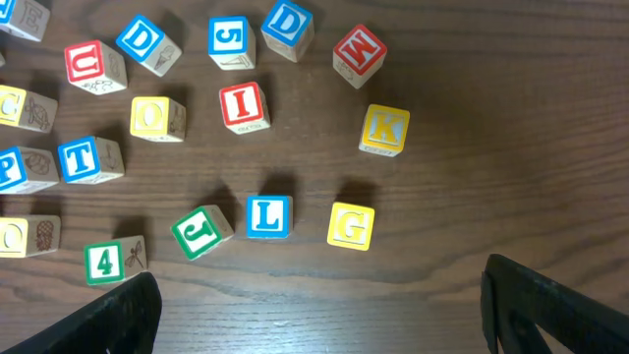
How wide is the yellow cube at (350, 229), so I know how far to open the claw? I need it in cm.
3cm
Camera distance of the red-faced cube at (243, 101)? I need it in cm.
24cm
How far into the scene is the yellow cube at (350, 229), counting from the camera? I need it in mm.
226mm
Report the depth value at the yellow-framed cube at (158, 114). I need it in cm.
24cm
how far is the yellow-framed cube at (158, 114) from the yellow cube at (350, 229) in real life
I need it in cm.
17cm
